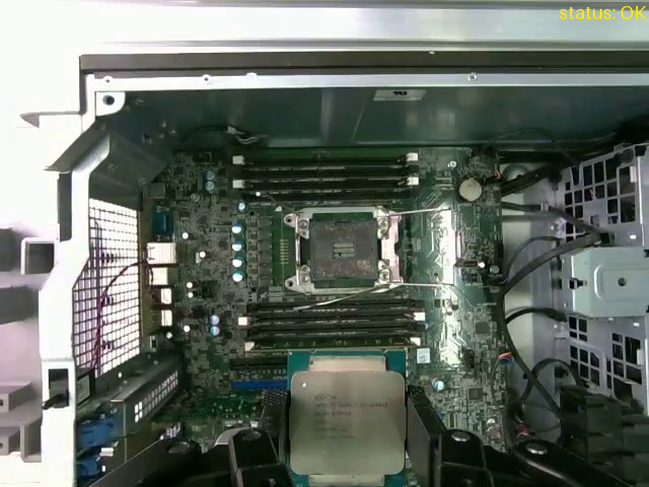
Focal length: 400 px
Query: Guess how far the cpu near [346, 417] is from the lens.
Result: 14.8 cm
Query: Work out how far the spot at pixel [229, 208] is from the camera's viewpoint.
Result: 35.1 cm
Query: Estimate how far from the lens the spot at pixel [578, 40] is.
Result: 38.1 cm
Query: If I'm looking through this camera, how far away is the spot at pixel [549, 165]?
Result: 36.9 cm
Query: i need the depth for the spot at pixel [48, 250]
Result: 33.7 cm
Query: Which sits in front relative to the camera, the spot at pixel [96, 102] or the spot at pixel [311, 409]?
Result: The spot at pixel [311, 409]
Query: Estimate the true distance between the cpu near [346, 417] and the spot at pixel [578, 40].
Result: 42.3 cm
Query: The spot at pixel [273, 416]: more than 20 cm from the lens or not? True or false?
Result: False
